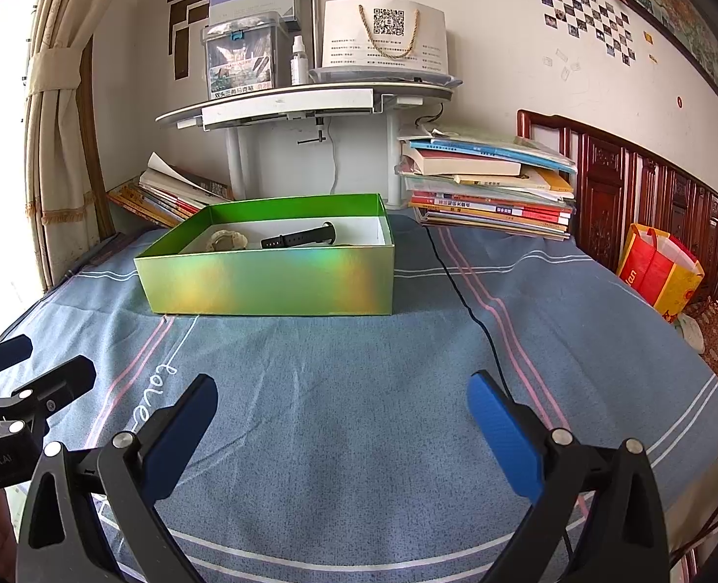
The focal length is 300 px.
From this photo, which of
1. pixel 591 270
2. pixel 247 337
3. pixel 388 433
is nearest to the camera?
pixel 388 433

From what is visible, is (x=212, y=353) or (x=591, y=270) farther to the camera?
(x=591, y=270)

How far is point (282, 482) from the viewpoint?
5.91 inches

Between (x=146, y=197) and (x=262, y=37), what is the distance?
0.412 meters

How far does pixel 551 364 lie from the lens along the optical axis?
0.734 ft

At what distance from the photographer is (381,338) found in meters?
0.267

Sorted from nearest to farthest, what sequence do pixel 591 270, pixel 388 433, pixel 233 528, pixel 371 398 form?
pixel 233 528, pixel 388 433, pixel 371 398, pixel 591 270

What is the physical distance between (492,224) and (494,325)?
27.0 centimetres

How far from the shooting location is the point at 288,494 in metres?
0.143

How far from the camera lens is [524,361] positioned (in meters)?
0.230

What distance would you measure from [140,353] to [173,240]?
0.163m

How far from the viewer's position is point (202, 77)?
513 millimetres

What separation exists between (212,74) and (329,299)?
1.621 feet

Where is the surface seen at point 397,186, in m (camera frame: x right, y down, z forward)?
(0.083, -0.221, 0.608)

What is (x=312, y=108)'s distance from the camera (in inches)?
13.52

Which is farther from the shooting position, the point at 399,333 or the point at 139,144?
the point at 139,144

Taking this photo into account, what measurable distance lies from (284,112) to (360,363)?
335mm

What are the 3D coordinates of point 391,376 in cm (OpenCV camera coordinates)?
(2.5, 6.6, 22.7)

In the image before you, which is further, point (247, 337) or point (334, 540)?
point (247, 337)

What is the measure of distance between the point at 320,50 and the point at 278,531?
679mm

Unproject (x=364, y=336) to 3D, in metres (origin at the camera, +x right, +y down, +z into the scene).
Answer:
(0.005, 0.041, 0.269)

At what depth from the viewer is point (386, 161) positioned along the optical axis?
25.23 inches

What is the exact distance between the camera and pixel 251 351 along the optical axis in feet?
0.827
